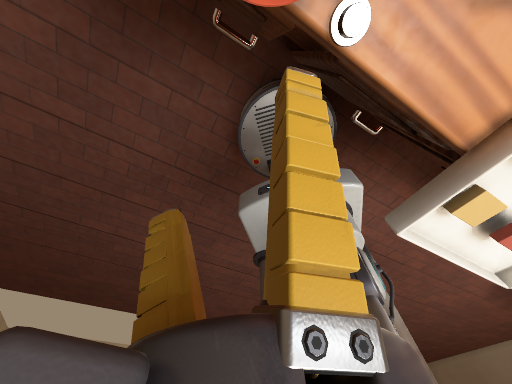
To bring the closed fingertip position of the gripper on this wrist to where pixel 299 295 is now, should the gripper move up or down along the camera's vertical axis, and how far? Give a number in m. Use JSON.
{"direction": "down", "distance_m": 0.018}

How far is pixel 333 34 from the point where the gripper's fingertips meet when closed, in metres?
0.290

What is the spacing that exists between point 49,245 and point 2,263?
2.498ft

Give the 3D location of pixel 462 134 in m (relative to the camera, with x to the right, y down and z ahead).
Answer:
(0.404, -0.112, 0.380)

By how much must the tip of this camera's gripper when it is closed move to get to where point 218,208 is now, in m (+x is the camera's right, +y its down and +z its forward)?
(-0.338, 0.147, 1.603)

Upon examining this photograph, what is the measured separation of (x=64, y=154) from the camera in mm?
1417

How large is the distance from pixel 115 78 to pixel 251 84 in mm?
798

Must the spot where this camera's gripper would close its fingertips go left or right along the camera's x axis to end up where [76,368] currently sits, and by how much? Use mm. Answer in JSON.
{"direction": "left", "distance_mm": 26}

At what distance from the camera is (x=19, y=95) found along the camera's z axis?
3.892 ft

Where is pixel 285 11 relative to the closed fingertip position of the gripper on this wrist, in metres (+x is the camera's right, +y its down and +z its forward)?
(0.042, -0.268, 0.146)

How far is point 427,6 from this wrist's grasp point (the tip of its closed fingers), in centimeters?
37.4

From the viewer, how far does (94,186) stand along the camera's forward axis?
5.199ft

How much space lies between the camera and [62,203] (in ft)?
5.522

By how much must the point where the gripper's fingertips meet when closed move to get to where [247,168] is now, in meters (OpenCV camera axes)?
(-0.067, -0.183, 1.367)

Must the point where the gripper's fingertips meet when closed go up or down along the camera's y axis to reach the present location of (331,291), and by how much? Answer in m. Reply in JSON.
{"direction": "down", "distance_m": 0.019}

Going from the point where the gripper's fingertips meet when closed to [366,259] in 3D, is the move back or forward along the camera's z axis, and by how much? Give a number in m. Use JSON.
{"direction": "forward", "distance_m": 0.197}

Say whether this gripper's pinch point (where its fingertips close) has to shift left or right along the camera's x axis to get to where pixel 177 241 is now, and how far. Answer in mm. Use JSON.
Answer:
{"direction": "left", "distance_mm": 48}

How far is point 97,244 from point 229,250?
4.444 feet

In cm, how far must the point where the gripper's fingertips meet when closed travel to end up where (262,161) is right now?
107.6

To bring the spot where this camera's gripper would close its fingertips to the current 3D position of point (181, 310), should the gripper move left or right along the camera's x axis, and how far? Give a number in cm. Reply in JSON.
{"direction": "left", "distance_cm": 3.2}
